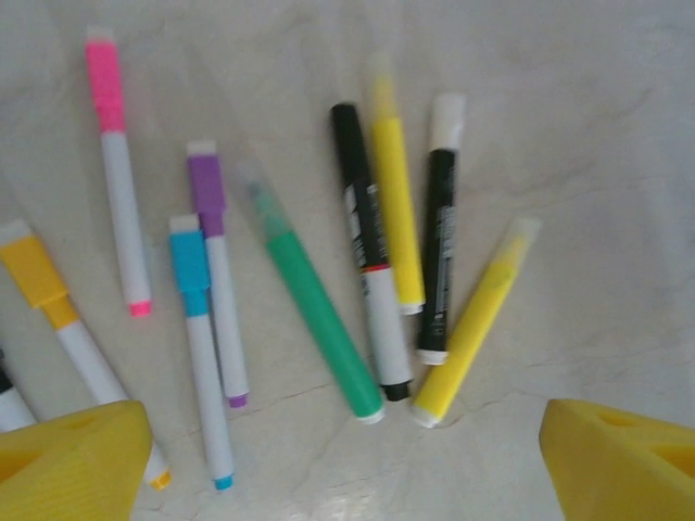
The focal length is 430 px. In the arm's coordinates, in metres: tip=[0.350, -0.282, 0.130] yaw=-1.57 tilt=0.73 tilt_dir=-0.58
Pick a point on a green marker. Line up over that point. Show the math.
Green marker: pixel (320, 320)
Spot straight below the gripper: (240, 373)
Gap right in the image ≈ 0.034 m
Gap up in the image ≈ 0.022 m
Image right, in the arm's axes = (cos(yaw), sin(yaw)) = (cos(-1.57), sin(-1.57)) = (0.001, -1.000)
Image up, in the arm's axes = (-sin(yaw), cos(yaw)) = (1.000, 0.001)
Move = gap right · image right + gap up · image up = 0.034 · (0.001, -1.000) + 0.022 · (1.000, 0.001) = (0.022, -0.034) m
Target = tip + move = (0.350, -0.282) + (0.022, -0.034) = (0.372, -0.316) m
Distance to move = √(0.022² + (-0.034)²) = 0.040 m
Lined up before moving (within 0.02 m)? 0.040 ≥ 0.02, so no
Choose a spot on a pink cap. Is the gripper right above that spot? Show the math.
Pink cap: pixel (105, 81)
Spot straight below the gripper: (240, 373)
Gap right in the image ≈ -0.058 m
Gap up in the image ≈ 0.114 m
Image right, in the arm's axes = (cos(yaw), sin(yaw)) = (cos(-1.57), sin(-1.57)) = (0.001, -1.000)
Image up, in the arm's axes = (-sin(yaw), cos(yaw)) = (1.000, 0.001)
Move = gap right · image right + gap up · image up = -0.058 · (0.001, -1.000) + 0.114 · (1.000, 0.001) = (0.114, 0.058) m
Target = tip + move = (0.350, -0.282) + (0.114, 0.058) = (0.464, -0.224) m
Distance to move = √(0.114² + 0.058²) = 0.128 m
Lined up (within 0.02 m)? 0.128 ≥ 0.02, so no
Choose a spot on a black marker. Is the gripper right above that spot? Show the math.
Black marker: pixel (364, 233)
Spot straight below the gripper: (240, 373)
Gap right in the image ≈ 0.054 m
Gap up in the image ≈ 0.063 m
Image right, in the arm's axes = (cos(yaw), sin(yaw)) = (cos(-1.57), sin(-1.57)) = (0.001, -1.000)
Image up, in the arm's axes = (-sin(yaw), cos(yaw)) = (1.000, 0.001)
Move = gap right · image right + gap up · image up = 0.054 · (0.001, -1.000) + 0.063 · (1.000, 0.001) = (0.063, -0.054) m
Target = tip + move = (0.350, -0.282) + (0.063, -0.054) = (0.413, -0.336) m
Distance to move = √(0.063² + (-0.054)²) = 0.083 m
Lined up (within 0.02 m)? 0.083 ≥ 0.02, so no
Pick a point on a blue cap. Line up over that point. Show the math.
Blue cap: pixel (188, 258)
Spot straight below the gripper: (240, 373)
Gap right in the image ≈ -0.024 m
Gap up in the image ≈ 0.047 m
Image right, in the arm's axes = (cos(yaw), sin(yaw)) = (cos(-1.57), sin(-1.57)) = (0.001, -1.000)
Image up, in the arm's axes = (-sin(yaw), cos(yaw)) = (1.000, 0.001)
Move = gap right · image right + gap up · image up = -0.024 · (0.001, -1.000) + 0.047 · (1.000, 0.001) = (0.047, 0.024) m
Target = tip + move = (0.350, -0.282) + (0.047, 0.024) = (0.397, -0.258) m
Distance to move = √(0.047² + 0.024²) = 0.053 m
Lined up before moving (within 0.02 m)? 0.053 ≥ 0.02, so no
